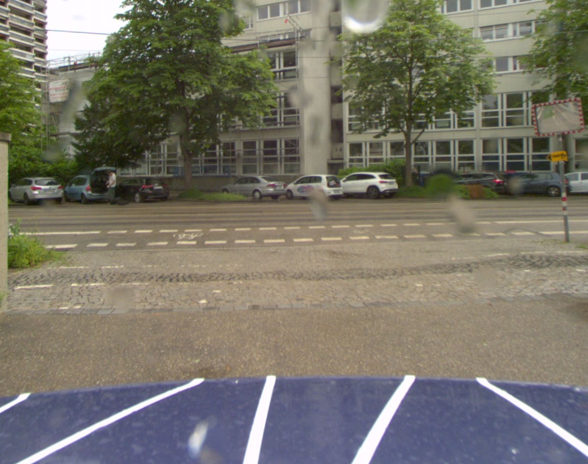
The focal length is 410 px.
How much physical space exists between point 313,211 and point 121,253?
944 cm

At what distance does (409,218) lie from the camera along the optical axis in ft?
48.6

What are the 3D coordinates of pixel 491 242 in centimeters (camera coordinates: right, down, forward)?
(483, 19, 1055)

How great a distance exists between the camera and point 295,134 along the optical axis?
3118cm

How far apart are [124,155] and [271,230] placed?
18203 mm

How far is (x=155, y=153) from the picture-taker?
114 feet

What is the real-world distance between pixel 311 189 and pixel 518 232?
12.9 meters

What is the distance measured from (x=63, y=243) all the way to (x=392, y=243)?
844 centimetres

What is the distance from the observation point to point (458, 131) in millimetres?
35152

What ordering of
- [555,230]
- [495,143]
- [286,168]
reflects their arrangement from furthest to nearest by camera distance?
[495,143] → [286,168] → [555,230]

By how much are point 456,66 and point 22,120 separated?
24.8m

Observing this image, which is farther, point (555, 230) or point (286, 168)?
point (286, 168)

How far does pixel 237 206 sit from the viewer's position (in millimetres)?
20430

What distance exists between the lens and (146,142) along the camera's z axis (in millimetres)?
25915

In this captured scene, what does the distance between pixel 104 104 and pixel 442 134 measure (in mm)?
27296

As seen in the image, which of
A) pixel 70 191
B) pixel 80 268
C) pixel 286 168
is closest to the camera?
pixel 80 268

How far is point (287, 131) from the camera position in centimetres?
3137

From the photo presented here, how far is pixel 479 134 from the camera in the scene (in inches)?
1365

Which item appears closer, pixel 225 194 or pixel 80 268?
pixel 80 268

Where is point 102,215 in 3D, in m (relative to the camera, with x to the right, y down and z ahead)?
(-7.88, -0.69, 16.47)

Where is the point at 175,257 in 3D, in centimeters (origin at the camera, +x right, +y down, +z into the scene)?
(-263, 54, 915)

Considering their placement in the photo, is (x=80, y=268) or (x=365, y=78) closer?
(x=80, y=268)

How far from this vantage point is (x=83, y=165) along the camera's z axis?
2671 centimetres
